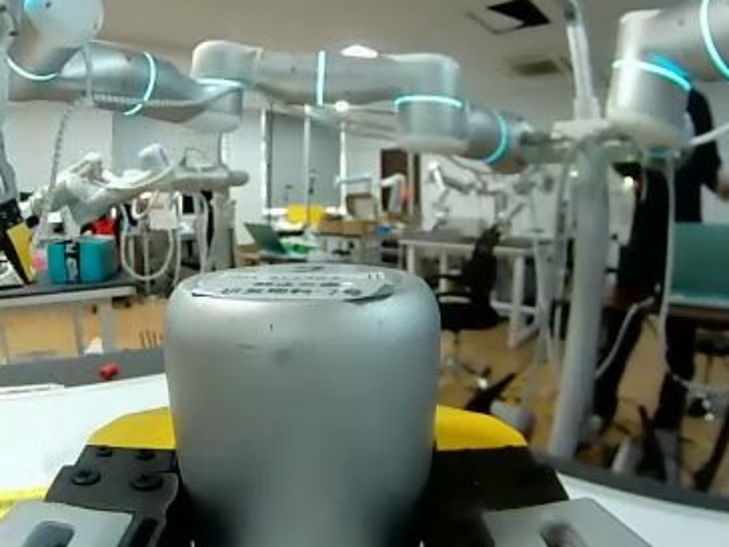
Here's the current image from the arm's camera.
Q: Which has the larger distance to the camera, the surface at <599, 205> or the surface at <499, 355>?
A: the surface at <499, 355>
Q: Which has the larger distance to the camera, the surface at <371, 215> or the surface at <377, 369>?
A: the surface at <371, 215>
Q: Which has the larger distance to the camera, the surface at <343, 459> or the surface at <147, 253>?
A: the surface at <147, 253>
